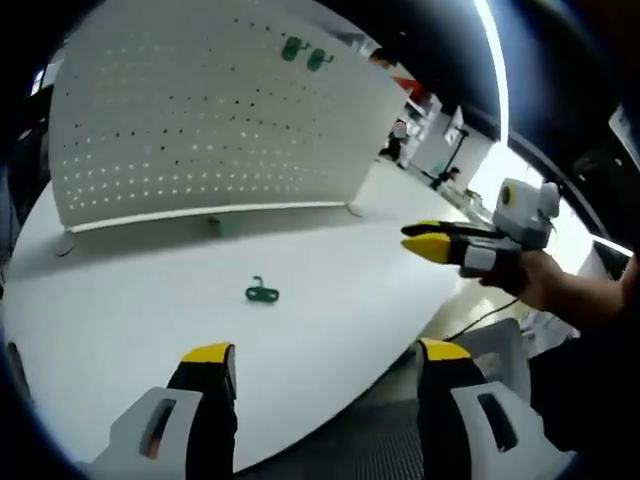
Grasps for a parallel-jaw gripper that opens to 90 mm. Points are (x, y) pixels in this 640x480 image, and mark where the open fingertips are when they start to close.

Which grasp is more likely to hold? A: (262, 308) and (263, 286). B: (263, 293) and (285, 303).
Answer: A

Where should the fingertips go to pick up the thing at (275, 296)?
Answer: [[228, 294], [292, 299]]

